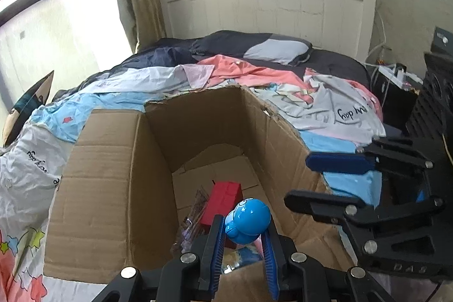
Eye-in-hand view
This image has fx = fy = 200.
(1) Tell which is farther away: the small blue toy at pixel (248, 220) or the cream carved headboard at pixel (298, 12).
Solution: Probably the cream carved headboard.
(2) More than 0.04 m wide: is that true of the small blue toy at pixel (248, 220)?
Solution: no
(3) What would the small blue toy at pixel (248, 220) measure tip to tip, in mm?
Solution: Estimated 27 mm.
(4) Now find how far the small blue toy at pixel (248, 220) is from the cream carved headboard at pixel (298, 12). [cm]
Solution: Straight line: 120.7 cm.
